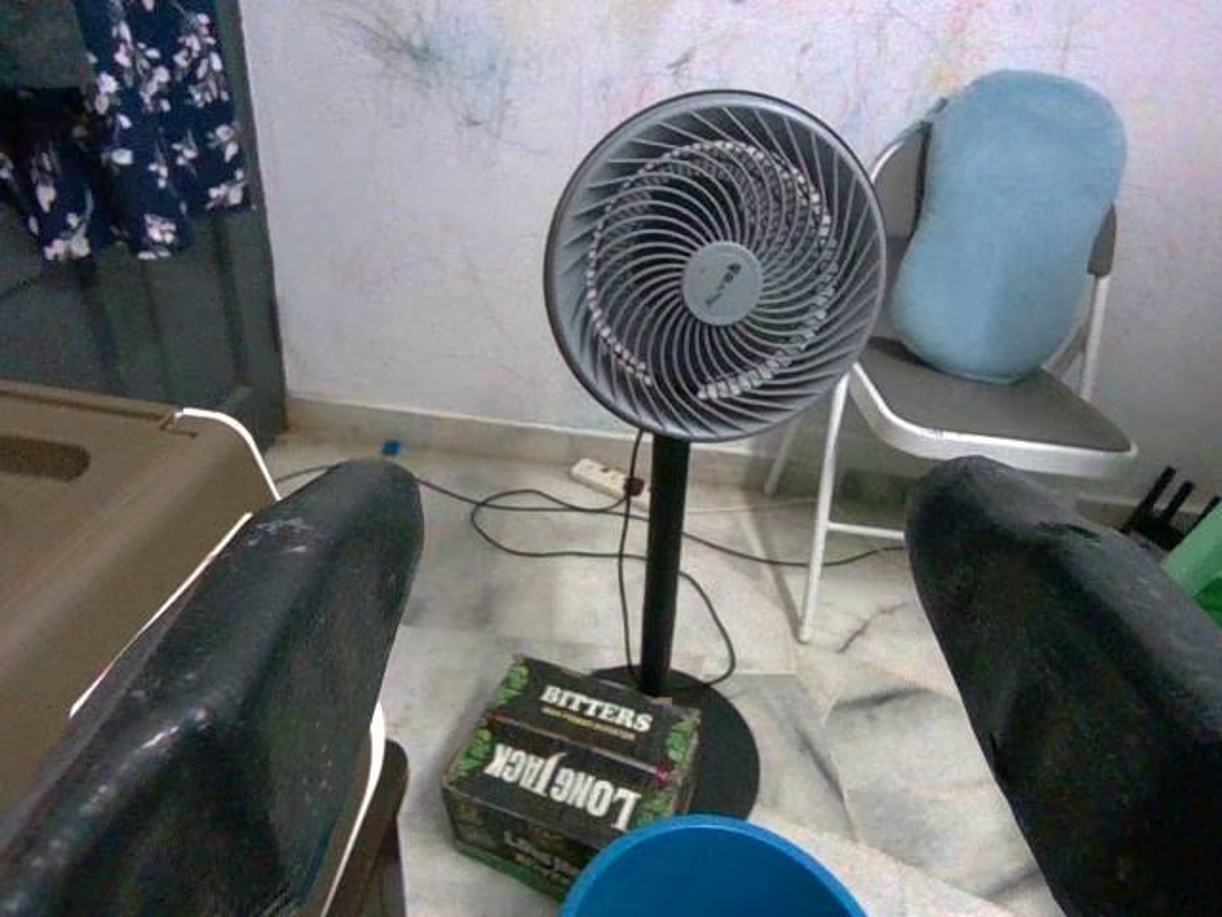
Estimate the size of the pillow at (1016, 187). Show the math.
True size ≈ 44.0 cm
Edge pixels: (975, 379), (1041, 74)
Size in pixels = √((1041 - 975)² + (379 - 74)²) = 312 px
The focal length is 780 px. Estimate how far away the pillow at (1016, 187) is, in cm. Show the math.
Distance = focal length × true size / size in pixels = 780 × 44.0 / 312 = 110.0 cm
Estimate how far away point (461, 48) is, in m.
1.13
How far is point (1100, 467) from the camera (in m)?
1.01
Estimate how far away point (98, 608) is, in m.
0.24
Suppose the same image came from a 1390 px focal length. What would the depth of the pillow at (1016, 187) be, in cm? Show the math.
Distance = focal length × true size / size in pixels = 1390 × 44.0 / 312 = 196.0 cm
